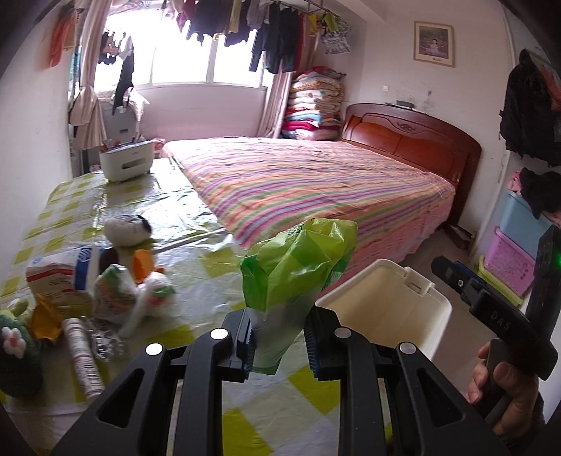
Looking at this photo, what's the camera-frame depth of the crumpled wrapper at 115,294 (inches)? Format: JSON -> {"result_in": 6.9}
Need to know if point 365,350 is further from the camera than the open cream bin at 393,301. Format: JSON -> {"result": false}
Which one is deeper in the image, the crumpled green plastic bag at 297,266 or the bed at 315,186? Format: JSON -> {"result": "bed"}
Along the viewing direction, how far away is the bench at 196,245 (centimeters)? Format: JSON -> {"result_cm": 34.3}
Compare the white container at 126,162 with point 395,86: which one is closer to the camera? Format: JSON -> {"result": "white container at 126,162"}
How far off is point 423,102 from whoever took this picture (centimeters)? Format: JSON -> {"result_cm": 153.7}
